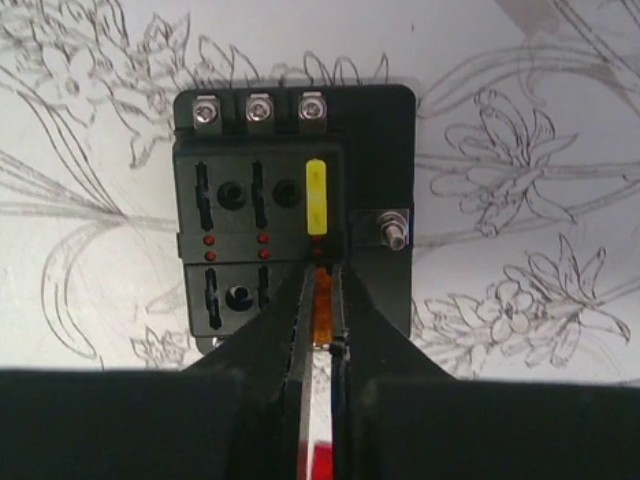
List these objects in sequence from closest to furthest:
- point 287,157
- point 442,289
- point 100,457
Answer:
point 100,457 < point 287,157 < point 442,289

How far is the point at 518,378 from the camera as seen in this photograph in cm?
19.2

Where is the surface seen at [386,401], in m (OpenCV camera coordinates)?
(0.005, 0.012, 0.041)

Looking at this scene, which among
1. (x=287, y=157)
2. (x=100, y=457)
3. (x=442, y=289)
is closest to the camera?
(x=100, y=457)

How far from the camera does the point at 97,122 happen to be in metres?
0.16

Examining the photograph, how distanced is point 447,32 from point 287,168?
0.06 meters

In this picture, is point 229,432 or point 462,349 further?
point 462,349

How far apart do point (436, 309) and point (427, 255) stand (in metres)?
0.02

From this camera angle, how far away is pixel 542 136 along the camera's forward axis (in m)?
0.17

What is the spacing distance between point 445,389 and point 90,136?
6.02 inches

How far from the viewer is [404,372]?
7.8cm

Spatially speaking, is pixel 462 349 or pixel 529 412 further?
pixel 462 349

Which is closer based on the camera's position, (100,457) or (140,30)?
(100,457)

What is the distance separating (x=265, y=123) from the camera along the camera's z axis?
0.15 meters

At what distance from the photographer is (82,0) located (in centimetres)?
14.8

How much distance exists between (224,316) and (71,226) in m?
0.06

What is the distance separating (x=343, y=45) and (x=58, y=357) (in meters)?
0.14

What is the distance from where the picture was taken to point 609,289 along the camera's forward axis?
182 millimetres

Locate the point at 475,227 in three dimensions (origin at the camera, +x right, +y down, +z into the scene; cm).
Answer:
(5.0, -0.4, 17.4)

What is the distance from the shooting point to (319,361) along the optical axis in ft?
0.61

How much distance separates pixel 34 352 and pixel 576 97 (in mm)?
194

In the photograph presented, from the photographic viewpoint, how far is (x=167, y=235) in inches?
6.72

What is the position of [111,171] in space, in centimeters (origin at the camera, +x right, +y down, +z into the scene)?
(-6.4, -2.1, 16.4)
